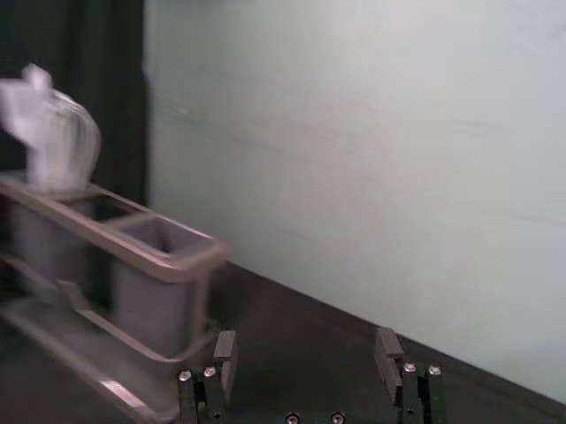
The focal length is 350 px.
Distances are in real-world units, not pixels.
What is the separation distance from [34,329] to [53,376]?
5.9cm

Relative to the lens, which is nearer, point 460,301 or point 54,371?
point 54,371

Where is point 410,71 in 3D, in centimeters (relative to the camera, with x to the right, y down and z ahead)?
(24.4, -26.8, 65.8)

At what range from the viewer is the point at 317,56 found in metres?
0.73

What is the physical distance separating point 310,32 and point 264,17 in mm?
114

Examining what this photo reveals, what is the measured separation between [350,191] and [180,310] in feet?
1.88

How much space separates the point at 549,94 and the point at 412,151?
0.23 meters

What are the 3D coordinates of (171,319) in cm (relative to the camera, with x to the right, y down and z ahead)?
(-8.3, 7.9, 25.8)

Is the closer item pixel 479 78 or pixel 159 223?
pixel 159 223

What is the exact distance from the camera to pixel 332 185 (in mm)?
785

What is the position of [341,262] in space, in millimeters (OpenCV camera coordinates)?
(140, 118, 823)

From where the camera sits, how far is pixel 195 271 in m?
0.24

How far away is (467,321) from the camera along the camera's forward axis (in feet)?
2.40

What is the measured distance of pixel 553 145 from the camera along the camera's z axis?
592 millimetres

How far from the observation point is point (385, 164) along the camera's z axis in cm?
72.3

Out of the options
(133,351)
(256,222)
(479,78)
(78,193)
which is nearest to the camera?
(133,351)

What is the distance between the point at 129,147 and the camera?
3.106ft

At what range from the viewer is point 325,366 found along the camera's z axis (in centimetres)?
40.8

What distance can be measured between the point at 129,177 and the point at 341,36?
0.67 metres

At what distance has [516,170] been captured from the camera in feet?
2.05

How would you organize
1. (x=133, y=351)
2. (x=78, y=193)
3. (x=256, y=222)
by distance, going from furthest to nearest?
(x=256, y=222), (x=78, y=193), (x=133, y=351)

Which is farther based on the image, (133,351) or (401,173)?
(401,173)

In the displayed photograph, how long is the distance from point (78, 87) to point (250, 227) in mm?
542
